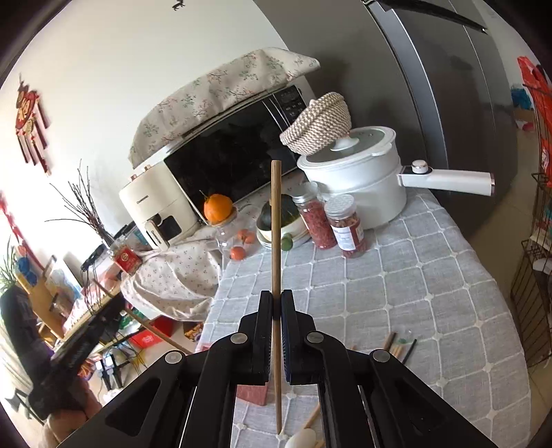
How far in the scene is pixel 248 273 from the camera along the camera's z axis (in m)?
0.531

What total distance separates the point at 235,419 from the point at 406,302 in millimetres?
332

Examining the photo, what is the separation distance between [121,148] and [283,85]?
2.424 feet

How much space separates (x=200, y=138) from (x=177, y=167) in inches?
4.11

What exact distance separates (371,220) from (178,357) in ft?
1.397

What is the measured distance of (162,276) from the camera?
683mm

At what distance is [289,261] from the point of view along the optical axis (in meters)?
0.497

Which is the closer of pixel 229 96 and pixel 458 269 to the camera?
pixel 458 269

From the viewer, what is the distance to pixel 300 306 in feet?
1.261

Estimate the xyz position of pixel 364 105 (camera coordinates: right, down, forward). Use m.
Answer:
(0.271, -0.428, 0.524)

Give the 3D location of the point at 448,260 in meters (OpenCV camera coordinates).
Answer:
(0.296, 0.032, 0.279)

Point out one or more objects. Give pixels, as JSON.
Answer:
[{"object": "white spoon", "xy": [302, 439]}]

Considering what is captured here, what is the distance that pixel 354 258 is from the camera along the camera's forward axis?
1.330ft

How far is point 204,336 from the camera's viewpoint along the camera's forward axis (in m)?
0.430

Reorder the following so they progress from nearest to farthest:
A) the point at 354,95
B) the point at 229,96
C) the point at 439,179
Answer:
the point at 439,179 → the point at 229,96 → the point at 354,95

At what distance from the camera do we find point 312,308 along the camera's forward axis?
36.8 cm

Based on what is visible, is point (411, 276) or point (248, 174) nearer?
point (411, 276)

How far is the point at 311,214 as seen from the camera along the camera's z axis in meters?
0.418
